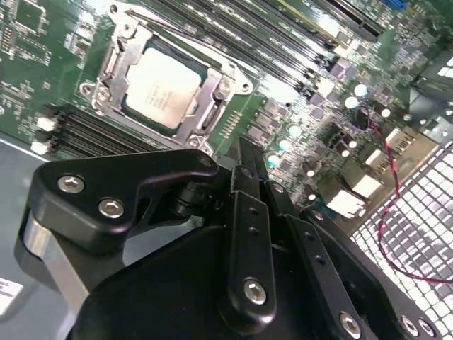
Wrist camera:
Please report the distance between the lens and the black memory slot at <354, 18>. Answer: The depth is 16.4 cm.
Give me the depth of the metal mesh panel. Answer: The depth is 15.7 cm.
